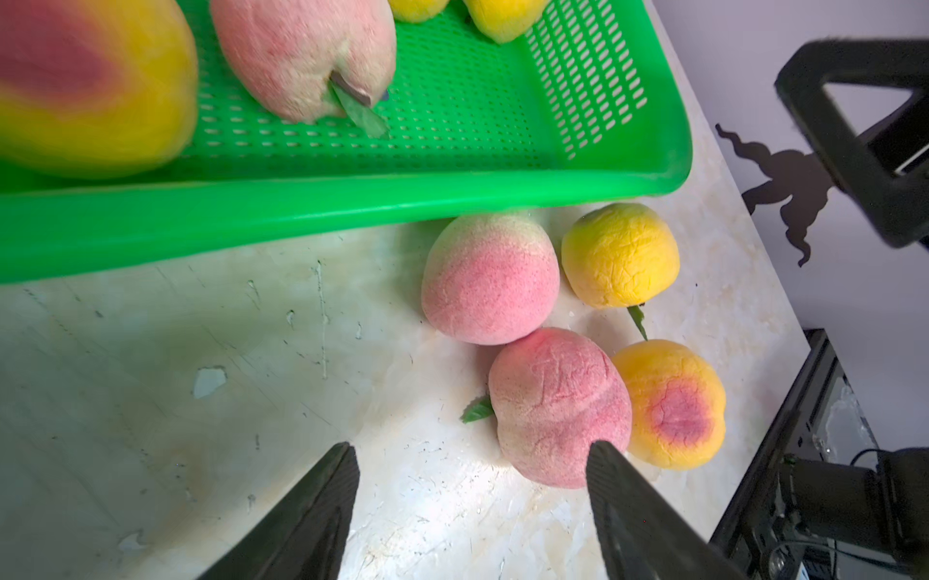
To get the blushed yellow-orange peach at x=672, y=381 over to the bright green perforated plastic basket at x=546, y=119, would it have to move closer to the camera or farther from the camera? farther
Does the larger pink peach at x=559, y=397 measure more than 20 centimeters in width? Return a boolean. false
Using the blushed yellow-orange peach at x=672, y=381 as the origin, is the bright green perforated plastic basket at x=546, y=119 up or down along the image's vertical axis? up
